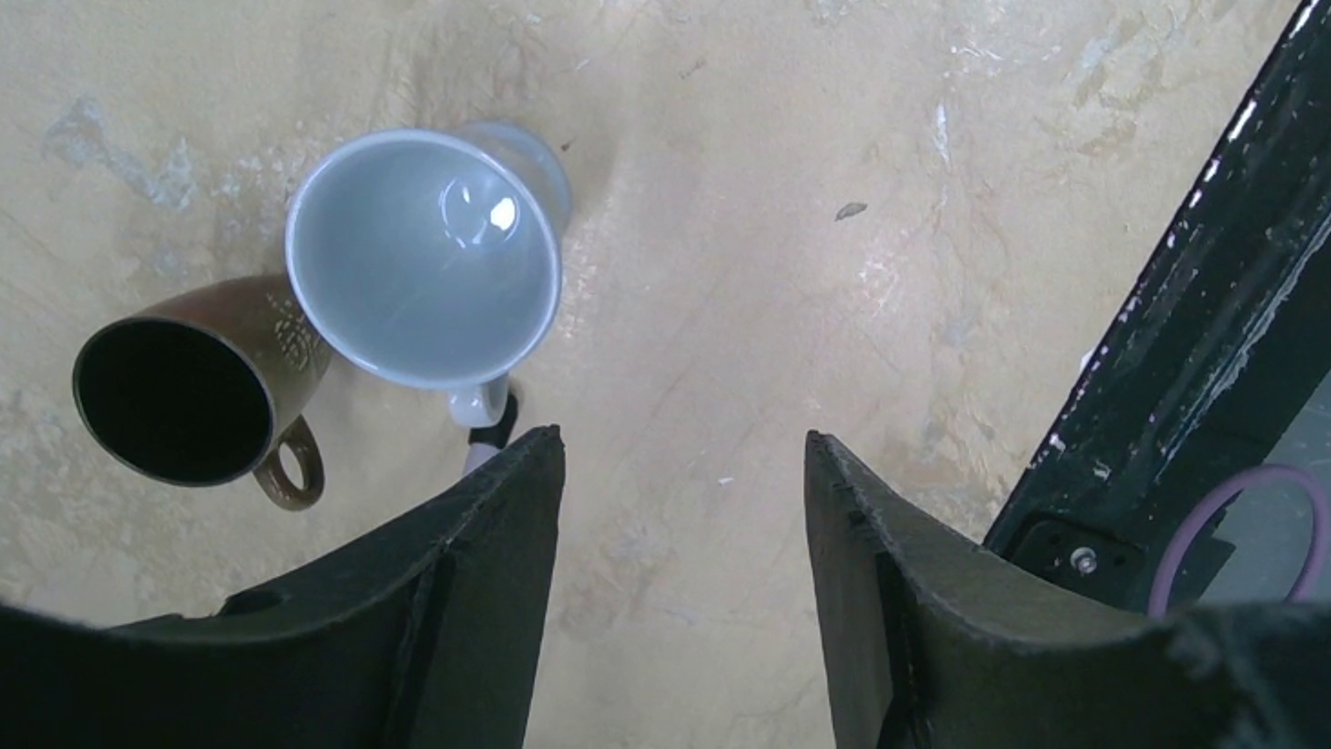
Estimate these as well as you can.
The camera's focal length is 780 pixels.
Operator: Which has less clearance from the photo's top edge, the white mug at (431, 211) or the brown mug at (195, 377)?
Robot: The white mug
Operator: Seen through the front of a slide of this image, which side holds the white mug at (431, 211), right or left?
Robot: Left
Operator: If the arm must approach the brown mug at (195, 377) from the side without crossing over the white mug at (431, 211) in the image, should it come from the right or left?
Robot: Left
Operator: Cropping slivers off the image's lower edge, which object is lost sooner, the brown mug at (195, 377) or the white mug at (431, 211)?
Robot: The brown mug
